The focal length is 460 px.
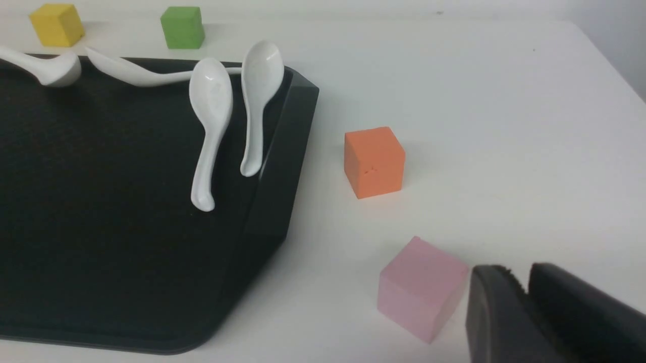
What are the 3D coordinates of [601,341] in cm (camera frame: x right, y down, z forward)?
(5.3, 3.0, 8.7)

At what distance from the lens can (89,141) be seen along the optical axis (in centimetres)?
34.6

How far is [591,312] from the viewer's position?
0.095 m

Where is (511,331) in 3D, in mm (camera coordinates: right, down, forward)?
(37, 29, 90)

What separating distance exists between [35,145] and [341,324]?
0.872 feet

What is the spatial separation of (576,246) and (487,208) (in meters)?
0.056

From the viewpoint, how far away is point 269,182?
0.297 metres

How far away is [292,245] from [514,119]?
0.218m

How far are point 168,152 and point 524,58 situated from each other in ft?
1.131

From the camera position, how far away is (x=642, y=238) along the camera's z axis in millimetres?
286

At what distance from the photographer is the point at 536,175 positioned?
32.9 cm

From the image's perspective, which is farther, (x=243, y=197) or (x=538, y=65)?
(x=538, y=65)

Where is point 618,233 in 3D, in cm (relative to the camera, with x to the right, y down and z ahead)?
(18.6, 3.0, 29.0)

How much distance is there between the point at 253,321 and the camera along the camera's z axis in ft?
0.825

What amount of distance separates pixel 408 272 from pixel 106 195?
20.8cm

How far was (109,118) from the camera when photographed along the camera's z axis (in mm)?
366

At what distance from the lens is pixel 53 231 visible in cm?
29.1

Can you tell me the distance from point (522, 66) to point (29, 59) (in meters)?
0.442

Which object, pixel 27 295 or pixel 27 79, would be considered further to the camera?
pixel 27 79

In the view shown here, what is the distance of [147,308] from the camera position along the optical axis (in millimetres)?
252
